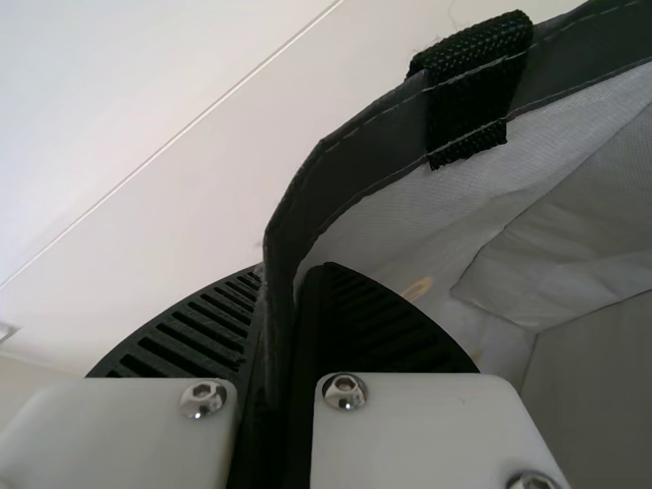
depth from camera for the spot at (339, 79)
Tell me briefly.
=> Roughly 0.326 m from the viewpoint.
depth from camera for the spot at (178, 142)
Tell me briefly.
=> Roughly 0.356 m from the viewpoint.
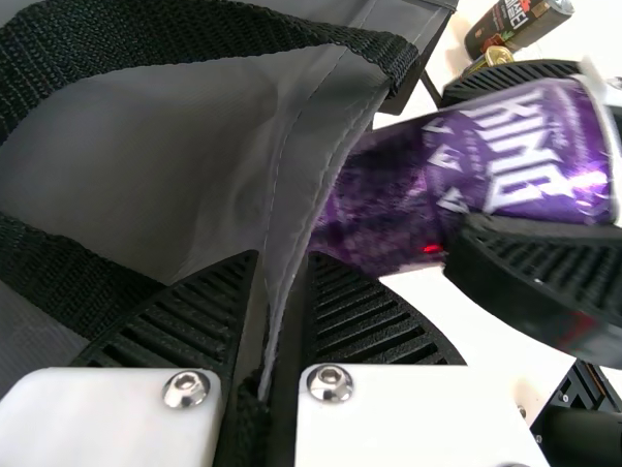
depth from camera for the spot at (196, 250)
Tell me briefly.
=> Roughly 0.235 m from the viewpoint.
depth from camera for the spot at (452, 33)
Tell me briefly.
=> Roughly 0.510 m from the viewpoint.
